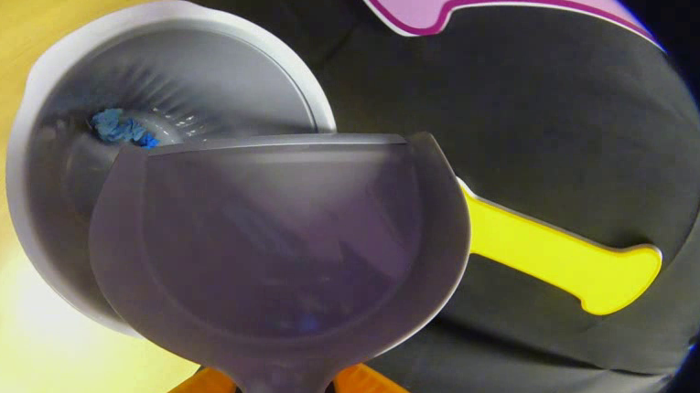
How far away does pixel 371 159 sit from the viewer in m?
0.191

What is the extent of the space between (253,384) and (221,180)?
13.4 centimetres

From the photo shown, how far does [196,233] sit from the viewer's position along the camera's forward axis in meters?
0.154

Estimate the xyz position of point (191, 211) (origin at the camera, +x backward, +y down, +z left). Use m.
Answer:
(-0.159, 0.009, 0.095)

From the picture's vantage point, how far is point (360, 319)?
0.147 m

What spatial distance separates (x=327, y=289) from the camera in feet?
0.510

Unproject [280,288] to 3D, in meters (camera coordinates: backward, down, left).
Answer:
(-0.151, 0.058, 0.037)

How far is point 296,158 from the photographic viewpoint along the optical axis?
18.2cm

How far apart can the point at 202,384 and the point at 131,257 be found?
0.092 meters

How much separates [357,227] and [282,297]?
2.51 inches

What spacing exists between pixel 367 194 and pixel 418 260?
55 millimetres

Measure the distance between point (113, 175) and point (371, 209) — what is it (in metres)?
0.161

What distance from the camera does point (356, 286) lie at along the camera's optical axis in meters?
0.158

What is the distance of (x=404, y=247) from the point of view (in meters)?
0.171

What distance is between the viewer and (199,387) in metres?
0.079

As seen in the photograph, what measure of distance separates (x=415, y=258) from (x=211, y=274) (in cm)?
12.0

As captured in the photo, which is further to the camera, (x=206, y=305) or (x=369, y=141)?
(x=369, y=141)

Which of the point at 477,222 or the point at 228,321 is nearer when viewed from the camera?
the point at 228,321

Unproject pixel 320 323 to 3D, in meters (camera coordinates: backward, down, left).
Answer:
(-0.145, 0.078, 0.013)

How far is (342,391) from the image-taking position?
0.089 metres

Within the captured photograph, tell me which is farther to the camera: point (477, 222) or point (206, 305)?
point (477, 222)
